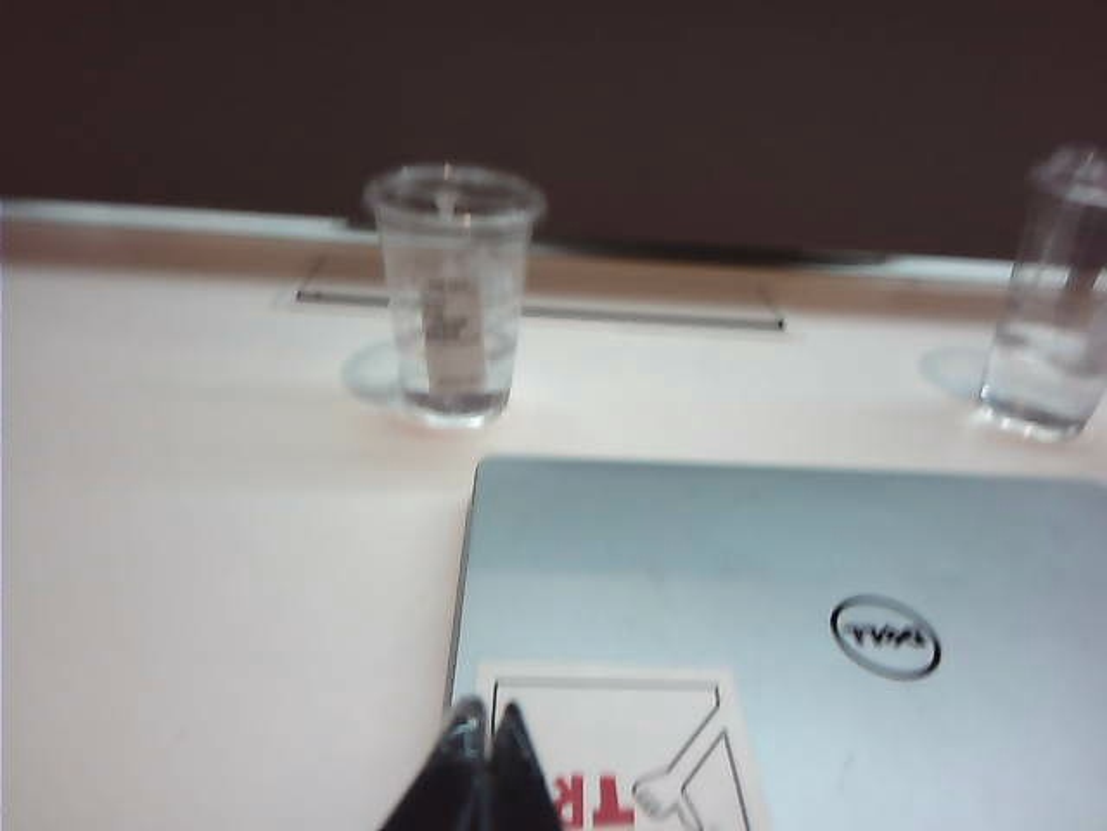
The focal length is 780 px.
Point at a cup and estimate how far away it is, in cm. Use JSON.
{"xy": [455, 224], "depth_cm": 38.5}
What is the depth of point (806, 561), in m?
0.34
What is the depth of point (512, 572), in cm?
31.9
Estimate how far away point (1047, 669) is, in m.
0.29
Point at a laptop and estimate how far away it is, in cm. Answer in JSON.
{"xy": [905, 624], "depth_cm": 30.9}
